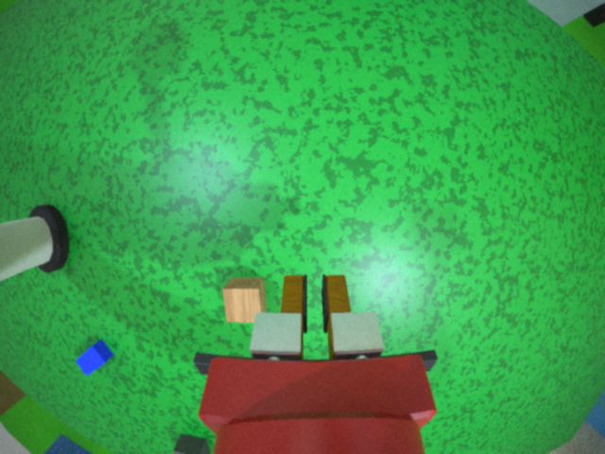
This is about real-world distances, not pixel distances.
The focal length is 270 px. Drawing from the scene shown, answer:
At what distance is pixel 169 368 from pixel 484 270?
385mm

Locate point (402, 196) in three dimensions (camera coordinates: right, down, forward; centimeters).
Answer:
(9.4, -2.9, 23.9)

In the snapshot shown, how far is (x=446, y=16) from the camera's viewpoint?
8.36 inches

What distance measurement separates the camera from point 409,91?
22.6 cm

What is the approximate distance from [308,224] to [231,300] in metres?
0.097

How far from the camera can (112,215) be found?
9.58 inches

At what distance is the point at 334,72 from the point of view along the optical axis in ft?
0.739

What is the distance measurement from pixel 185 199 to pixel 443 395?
1.282ft

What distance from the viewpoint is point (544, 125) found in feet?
0.740

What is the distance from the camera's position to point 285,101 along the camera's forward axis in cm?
22.9

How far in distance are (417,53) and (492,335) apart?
341 millimetres

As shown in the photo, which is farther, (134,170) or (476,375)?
(476,375)

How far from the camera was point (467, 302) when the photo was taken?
0.828ft

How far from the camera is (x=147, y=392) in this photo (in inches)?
10.71

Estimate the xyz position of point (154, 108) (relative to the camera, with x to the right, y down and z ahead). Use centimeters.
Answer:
(-15.4, -12.3, 23.0)

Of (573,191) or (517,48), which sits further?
(573,191)
